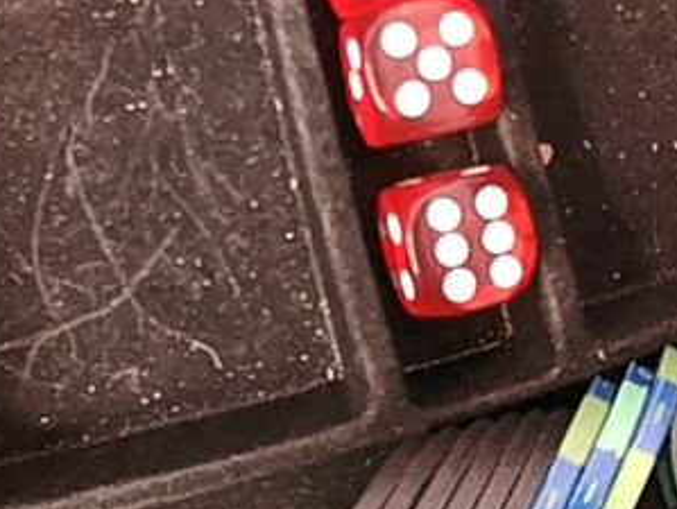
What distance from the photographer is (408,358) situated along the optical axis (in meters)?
0.099

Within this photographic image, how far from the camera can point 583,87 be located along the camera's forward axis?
103 mm

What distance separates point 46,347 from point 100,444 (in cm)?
1.5

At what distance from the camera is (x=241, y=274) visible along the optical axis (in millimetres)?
100

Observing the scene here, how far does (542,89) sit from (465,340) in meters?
0.036

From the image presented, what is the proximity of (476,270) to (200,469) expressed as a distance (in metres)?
0.040

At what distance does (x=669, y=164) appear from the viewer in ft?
0.349

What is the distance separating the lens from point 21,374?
0.097 metres

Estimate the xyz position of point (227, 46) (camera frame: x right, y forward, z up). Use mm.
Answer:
(-14, 96, 27)

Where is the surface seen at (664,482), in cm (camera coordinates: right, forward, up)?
(4.6, 10.1, -3.3)

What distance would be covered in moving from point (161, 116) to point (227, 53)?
12mm

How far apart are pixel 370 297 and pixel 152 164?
0.107 feet

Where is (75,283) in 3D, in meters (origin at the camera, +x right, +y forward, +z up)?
(-0.034, 0.097, -0.004)

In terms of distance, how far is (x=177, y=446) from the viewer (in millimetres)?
94

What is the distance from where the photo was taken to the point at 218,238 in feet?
0.325

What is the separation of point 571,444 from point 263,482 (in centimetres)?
4.0

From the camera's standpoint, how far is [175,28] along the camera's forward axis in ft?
0.311

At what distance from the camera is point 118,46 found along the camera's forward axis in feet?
0.308
